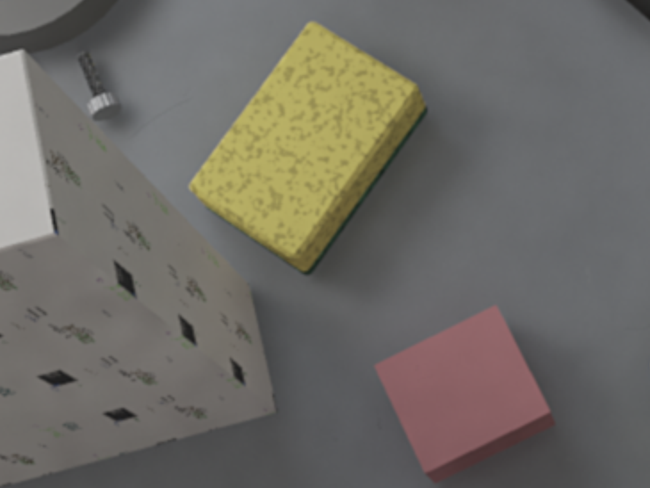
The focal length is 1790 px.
Estimate depth: the block at (x=463, y=394).
[a] 14.1 inches
[b] 102.5 inches
[c] 53.0 inches
[d] 27.4 inches
=> d
How far from the camera would you say point (x=604, y=216) is?
[a] 6.2 inches
[b] 13.4 inches
[c] 28.9 inches
[d] 62.3 inches
=> c
From point (x=253, y=187), how far is the sponge at (x=310, y=146)?
[a] 1.1 inches
[b] 1.9 inches
=> a
